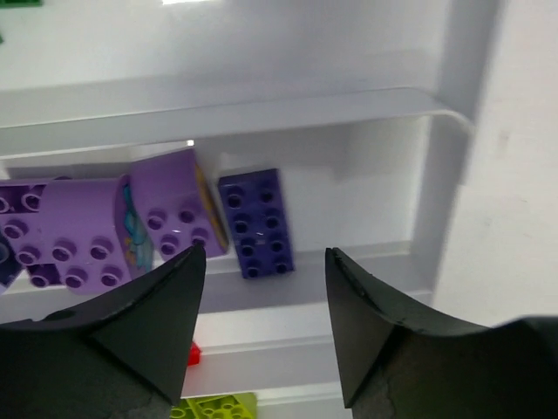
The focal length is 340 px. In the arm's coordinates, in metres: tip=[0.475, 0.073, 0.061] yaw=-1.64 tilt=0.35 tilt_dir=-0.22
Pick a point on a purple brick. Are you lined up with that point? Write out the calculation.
Purple brick: pixel (250, 195)
Where the gripper would land: (263, 212)
Error right in the picture ≈ -0.007 m
Error up in the picture ≈ 0.010 m
Picture right, in the arm's axes = (cos(yaw), sin(yaw)) = (cos(-1.64), sin(-1.64)) = (-0.069, -0.998)
Picture up, in the arm's axes = (-sin(yaw), cos(yaw)) = (0.998, -0.069)
Move = error right × picture right + error up × picture up = -0.007 × (-0.069, -0.998) + 0.010 × (0.998, -0.069) = (0.010, 0.006) m
Goal = tip + move = (0.475, 0.073) + (0.010, 0.006) = (0.485, 0.079) m
Distance to move = √(0.010² + 0.006²) = 0.012 m
Lined up (within 0.02 m)? 0.012 < 0.02, so yes
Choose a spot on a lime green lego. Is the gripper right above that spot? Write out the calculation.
Lime green lego: pixel (233, 406)
Where the gripper would land: (263, 212)
Error right in the picture ≈ -0.027 m
Error up in the picture ≈ -0.163 m
Picture right, in the arm's axes = (cos(yaw), sin(yaw)) = (cos(-1.64), sin(-1.64)) = (-0.069, -0.998)
Picture up, in the arm's axes = (-sin(yaw), cos(yaw)) = (0.998, -0.069)
Move = error right × picture right + error up × picture up = -0.027 × (-0.069, -0.998) + (-0.163) × (0.998, -0.069) = (-0.161, 0.038) m
Goal = tip + move = (0.475, 0.073) + (-0.161, 0.038) = (0.314, 0.111) m
Distance to move = √((-0.161)² + 0.038²) = 0.165 m
Lined up (within 0.02 m)? 0.165 ≥ 0.02, so no
